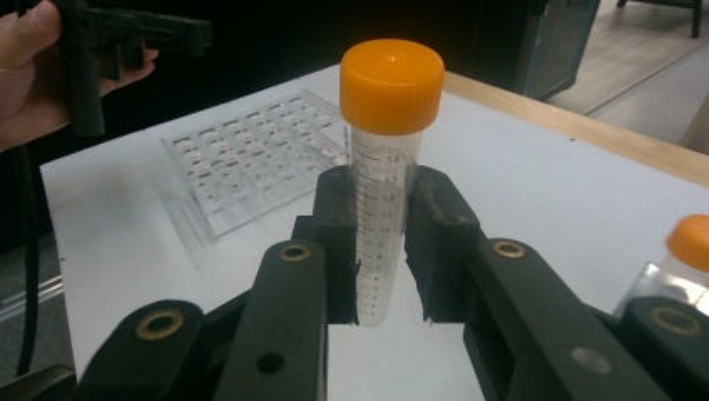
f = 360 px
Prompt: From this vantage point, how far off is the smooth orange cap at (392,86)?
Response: 6.7 cm.

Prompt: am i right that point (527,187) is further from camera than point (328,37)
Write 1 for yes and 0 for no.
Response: 0

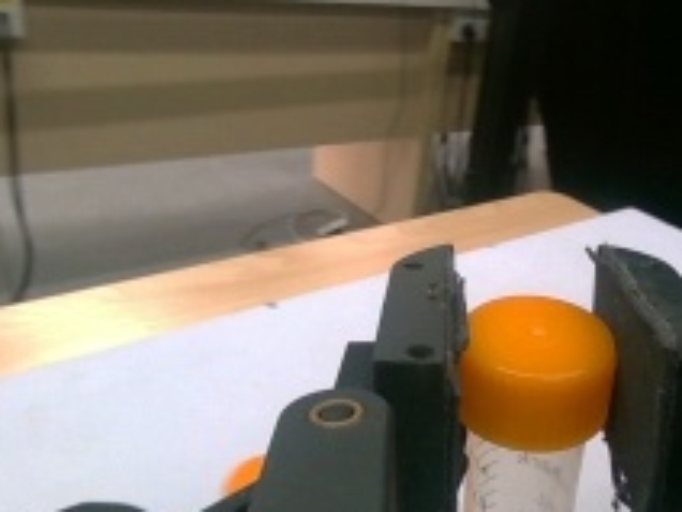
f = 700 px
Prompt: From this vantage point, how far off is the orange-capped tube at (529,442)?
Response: 8.2 cm.

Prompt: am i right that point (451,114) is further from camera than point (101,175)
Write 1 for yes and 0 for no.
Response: 0

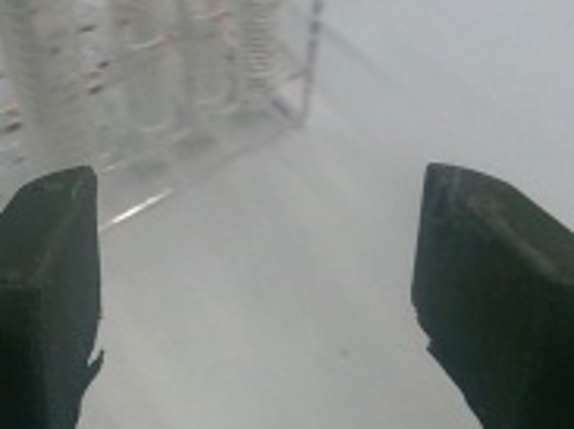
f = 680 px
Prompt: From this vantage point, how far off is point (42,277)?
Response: 7.4 cm.

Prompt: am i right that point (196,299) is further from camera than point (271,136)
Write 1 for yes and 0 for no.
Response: 0

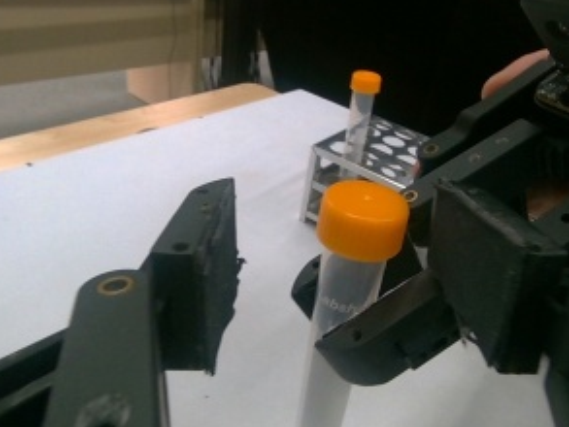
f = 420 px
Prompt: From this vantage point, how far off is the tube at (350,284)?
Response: 10.6 cm.

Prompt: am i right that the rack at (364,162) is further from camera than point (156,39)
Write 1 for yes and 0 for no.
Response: 0

